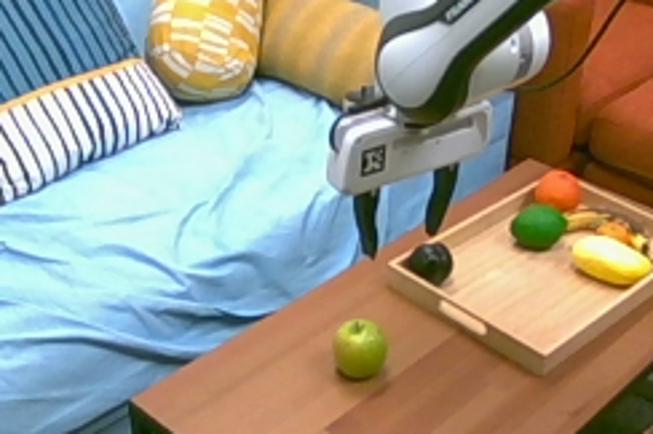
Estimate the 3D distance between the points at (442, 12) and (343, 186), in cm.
25.3
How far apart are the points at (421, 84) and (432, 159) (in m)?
0.230
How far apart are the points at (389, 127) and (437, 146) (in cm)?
7.9
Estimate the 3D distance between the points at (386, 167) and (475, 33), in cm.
25.7
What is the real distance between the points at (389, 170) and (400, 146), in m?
0.028
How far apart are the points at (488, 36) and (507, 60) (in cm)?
9.2
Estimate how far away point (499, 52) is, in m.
0.956
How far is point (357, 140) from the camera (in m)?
1.076
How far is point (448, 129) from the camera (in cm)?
115.0
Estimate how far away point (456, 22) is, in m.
0.892
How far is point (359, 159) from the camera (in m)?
1.091
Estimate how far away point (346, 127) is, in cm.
107.7
